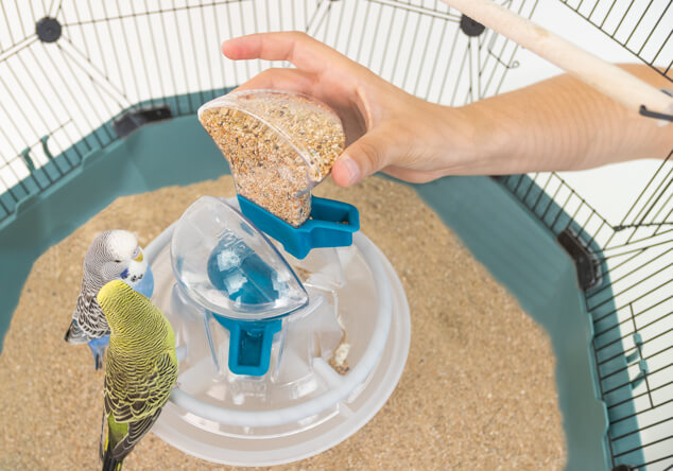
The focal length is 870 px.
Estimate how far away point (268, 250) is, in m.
0.596
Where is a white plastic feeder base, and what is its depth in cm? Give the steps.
Location: (300, 411)
Edges: (152, 430), (409, 321)
Size in pixels = √((409 − 152)² + (430 − 321)²) = 279 px
Physical size ≈ 21.2 cm
Depth = focal length × physical size / size in pixels = 870 × 21.2 / 279 = 66.1 cm
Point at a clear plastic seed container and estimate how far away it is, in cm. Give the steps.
Location: (275, 146)
Edges: (220, 97), (316, 184)
Size in pixels = √((316 − 220)² + (184 − 97)²) = 130 px
Physical size ≈ 8.2 cm
Depth = focal length × physical size / size in pixels = 870 × 8.2 / 130 = 54.9 cm
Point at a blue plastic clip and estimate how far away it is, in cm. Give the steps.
Location: (312, 230)
Edges: (241, 211), (359, 228)
Size in pixels = √((359 − 241)² + (228 − 211)²) = 119 px
Physical size ≈ 8.0 cm
Depth = focal length × physical size / size in pixels = 870 × 8.0 / 119 = 58.5 cm
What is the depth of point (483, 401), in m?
0.769
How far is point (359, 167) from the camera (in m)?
0.514
